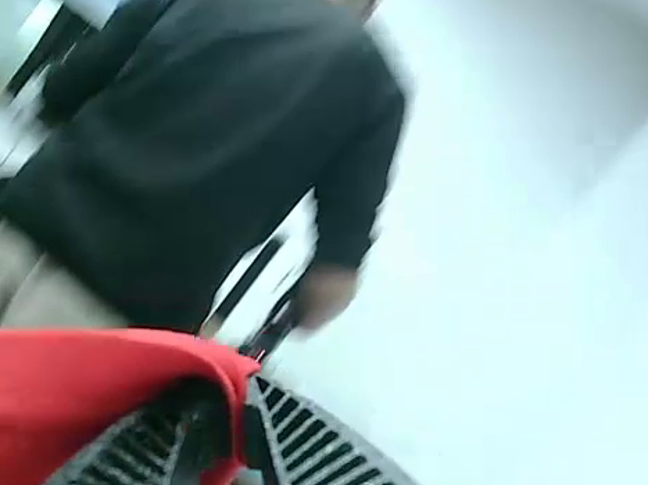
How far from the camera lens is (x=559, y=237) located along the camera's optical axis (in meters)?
1.993

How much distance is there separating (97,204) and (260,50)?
279 millimetres

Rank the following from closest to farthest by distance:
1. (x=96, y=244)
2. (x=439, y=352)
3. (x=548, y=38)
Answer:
(x=96, y=244), (x=439, y=352), (x=548, y=38)

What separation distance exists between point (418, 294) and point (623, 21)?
44.97 inches

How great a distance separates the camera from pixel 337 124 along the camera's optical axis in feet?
2.725

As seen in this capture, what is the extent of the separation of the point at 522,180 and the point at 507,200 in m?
0.083

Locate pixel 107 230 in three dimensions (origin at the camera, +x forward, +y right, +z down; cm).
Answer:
(75.4, -26.4, -1.5)

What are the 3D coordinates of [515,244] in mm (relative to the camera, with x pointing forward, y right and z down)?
(1986, 582, 8)

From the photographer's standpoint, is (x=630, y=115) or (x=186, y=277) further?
(x=630, y=115)

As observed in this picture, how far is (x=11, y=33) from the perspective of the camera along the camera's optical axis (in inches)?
83.07

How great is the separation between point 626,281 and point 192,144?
129.2 centimetres

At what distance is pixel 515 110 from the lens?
2.132m

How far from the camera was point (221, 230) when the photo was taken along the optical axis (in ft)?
2.595

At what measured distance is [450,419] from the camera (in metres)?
1.706

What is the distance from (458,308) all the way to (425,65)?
32.76 inches

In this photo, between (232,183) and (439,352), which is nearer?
(232,183)

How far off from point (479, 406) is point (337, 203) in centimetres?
101.7

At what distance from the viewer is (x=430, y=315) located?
1904 millimetres

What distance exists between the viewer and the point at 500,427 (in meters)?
1.569

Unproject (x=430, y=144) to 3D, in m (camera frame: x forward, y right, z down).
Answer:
(2.106, 0.345, -0.317)

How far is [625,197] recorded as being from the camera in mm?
1915

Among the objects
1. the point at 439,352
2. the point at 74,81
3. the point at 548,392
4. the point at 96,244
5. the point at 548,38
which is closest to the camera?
the point at 96,244

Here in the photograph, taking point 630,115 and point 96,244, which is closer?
point 96,244
